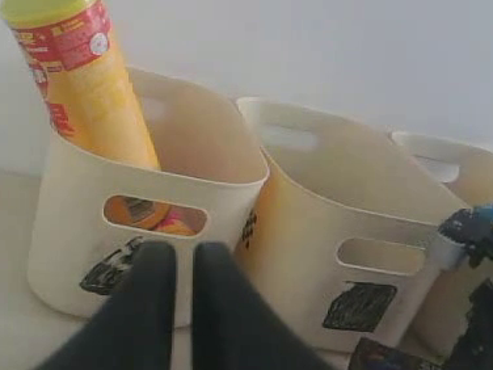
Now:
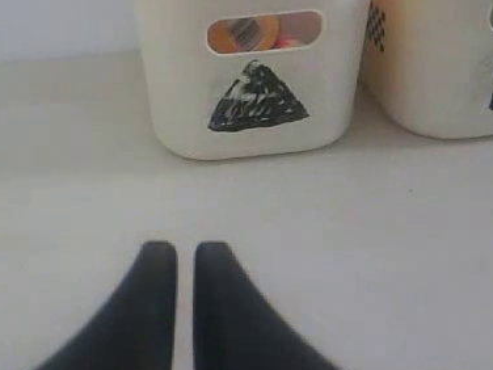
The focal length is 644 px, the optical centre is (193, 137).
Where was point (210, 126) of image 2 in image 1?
[81, 284]
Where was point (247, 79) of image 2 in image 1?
[128, 251]
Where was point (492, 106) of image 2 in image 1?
[324, 324]
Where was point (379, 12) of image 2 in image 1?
[254, 217]
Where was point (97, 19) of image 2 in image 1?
[2, 136]
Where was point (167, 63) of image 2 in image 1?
[60, 215]
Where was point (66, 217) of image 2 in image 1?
out of view
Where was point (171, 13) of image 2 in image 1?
[78, 175]
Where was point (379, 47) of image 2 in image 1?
[245, 244]
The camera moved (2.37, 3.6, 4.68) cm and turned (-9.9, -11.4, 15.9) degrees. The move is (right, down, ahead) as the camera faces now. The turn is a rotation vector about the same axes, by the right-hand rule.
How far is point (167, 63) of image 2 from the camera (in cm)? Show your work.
Match in image 1: (60, 215)
Lens distortion: small
With the camera's turn undone = (60, 215) rotated by (9.9, 11.4, -15.9) degrees = (200, 119)
Disparity in y = 119 - 63 = 56 px
Pixels from centre = 119 - 137 = -18 px
Depth = (focal length · move down - pixels from centre · move ahead) / disparity = (644 · 3.6 - (-18) · 4.68) / 56 = (2318.4 - (-84.24)) / 56 = 2402.64 / 56 = 42.9 cm
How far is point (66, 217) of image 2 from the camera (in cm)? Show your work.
Match in image 1: out of view, so can't triangulate
Depth by eye ≈ 44.1 cm
